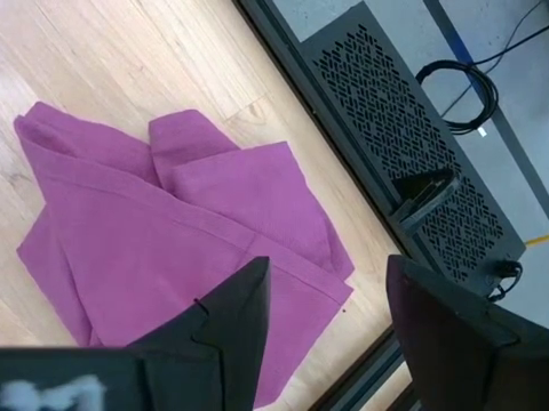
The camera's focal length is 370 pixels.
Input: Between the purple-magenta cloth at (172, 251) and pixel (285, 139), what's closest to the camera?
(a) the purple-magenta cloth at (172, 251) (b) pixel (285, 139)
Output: (a) the purple-magenta cloth at (172, 251)
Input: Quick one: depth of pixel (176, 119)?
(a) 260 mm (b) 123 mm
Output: (a) 260 mm
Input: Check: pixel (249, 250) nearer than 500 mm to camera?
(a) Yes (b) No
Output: (a) Yes
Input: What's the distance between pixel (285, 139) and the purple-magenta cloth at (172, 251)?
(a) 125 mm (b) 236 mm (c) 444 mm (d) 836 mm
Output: (a) 125 mm
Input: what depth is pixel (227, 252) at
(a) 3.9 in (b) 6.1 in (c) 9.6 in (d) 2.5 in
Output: (c) 9.6 in
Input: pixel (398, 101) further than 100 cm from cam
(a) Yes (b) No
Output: (b) No
